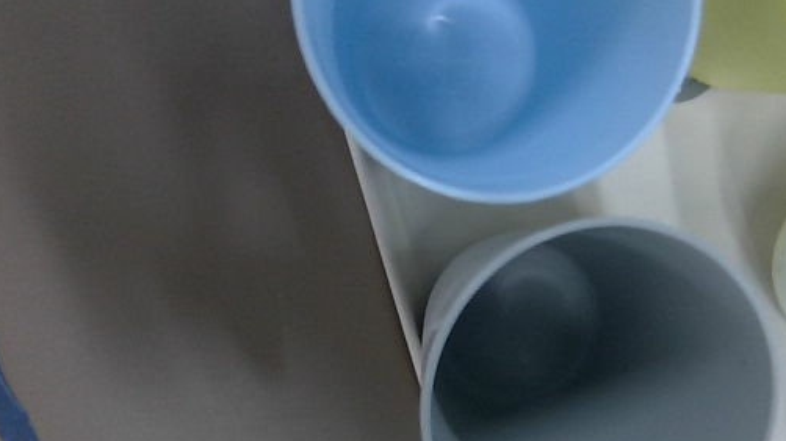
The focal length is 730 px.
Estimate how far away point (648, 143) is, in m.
0.225
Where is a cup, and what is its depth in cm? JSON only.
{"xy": [497, 44], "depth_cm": 20.9}
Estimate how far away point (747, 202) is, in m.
0.232
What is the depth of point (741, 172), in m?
0.230
